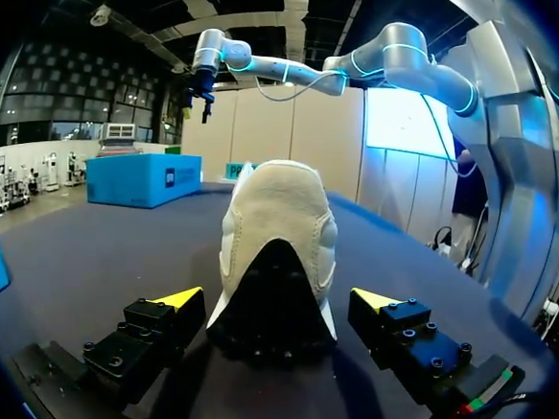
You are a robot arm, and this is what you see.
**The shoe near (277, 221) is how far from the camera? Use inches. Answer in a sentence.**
The distance between the lens and the shoe near (277, 221) is 3.7in.

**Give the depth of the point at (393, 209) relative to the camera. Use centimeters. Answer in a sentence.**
From where the picture was taken, the point at (393, 209) is about 219.5cm away.

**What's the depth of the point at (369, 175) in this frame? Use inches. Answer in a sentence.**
The point at (369, 175) sits 82.8in from the camera.

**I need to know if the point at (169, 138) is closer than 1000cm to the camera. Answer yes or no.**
Yes

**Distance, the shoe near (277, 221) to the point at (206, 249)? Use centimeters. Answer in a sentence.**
As the crow flies, the shoe near (277, 221) to the point at (206, 249) is 20.9cm.

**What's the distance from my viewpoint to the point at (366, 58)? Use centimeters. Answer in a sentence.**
The point at (366, 58) appears at a camera distance of 44.3cm.

